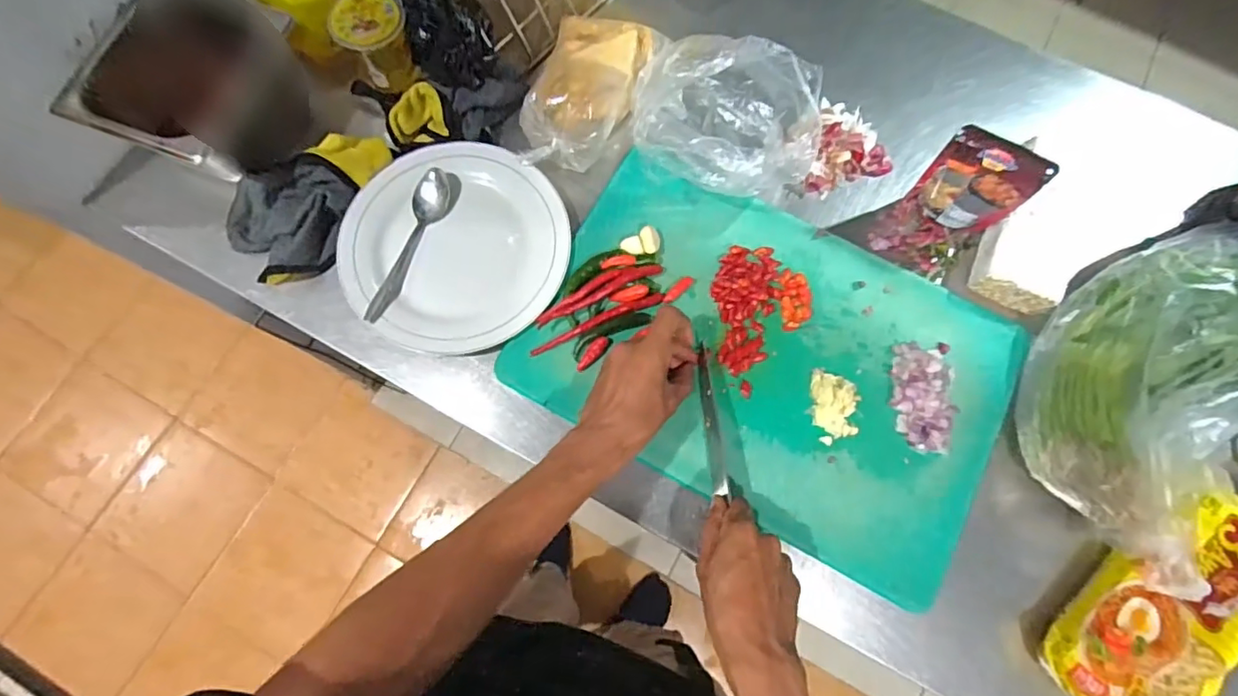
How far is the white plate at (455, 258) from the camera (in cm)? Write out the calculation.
Edge pixels: (337, 248), (571, 248)
Actual size: about 23.4 cm
Apparent size = 571 - 337 = 234 px
Focal length: about 570 px
Distance = focal length * actual size / apparent size = 570 * 23.4 / 234 = 57.0 cm
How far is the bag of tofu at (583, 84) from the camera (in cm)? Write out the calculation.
Edge pixels: (610, 18), (536, 162)
Actual size: about 16.4 cm
Apparent size = sqrt((610 - 536)^2 + (162 - 18)^2) = 162 px
Distance = focal length * actual size / apparent size = 570 * 16.4 / 162 = 57.7 cm
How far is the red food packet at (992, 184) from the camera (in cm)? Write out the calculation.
Edge pixels: (1014, 143), (946, 230)
Actual size: about 10.6 cm
Apparent size = sqrt((1014 - 946)^2 + (230 - 143)^2) = 110 px
Distance = focal length * actual size / apparent size = 570 * 10.6 / 110 = 54.9 cm
